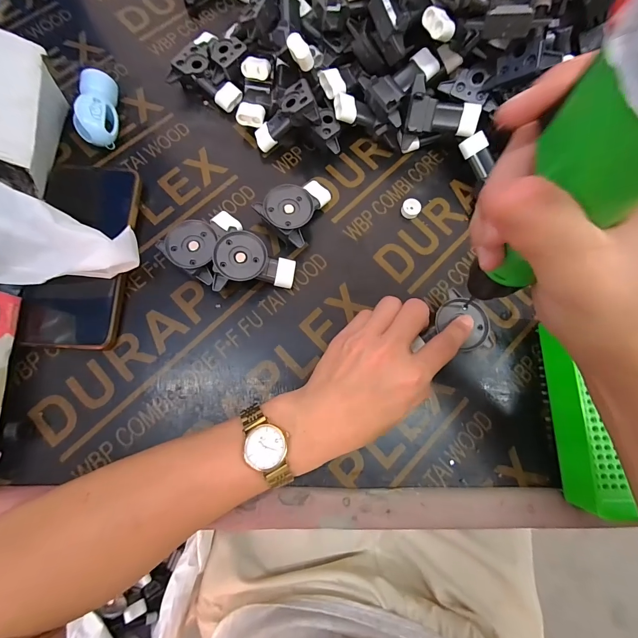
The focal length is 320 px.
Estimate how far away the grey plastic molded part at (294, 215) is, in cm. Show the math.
Opposite edges: (253, 204), (303, 247)
True span ≈ 6.0 cm
Span in pixels = √((303 - 253)² + (247 - 204)²) = 66 px
Depth = focal length × true span / span in pixels = 320 × 6.0 / 66 = 29.1 cm
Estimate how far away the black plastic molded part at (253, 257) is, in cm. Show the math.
Opposite edges: (212, 262), (295, 262)
True span ≈ 7.1 cm
Span in pixels = 295 - 212 = 83 px
Depth = focal length × true span / span in pixels = 320 × 7.1 / 83 = 27.4 cm
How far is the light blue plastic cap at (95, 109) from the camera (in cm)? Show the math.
Opposite edges: (95, 69), (95, 146)
True span ≈ 7.4 cm
Span in pixels = 146 - 69 = 77 px
Depth = focal length × true span / span in pixels = 320 × 7.4 / 77 = 30.8 cm
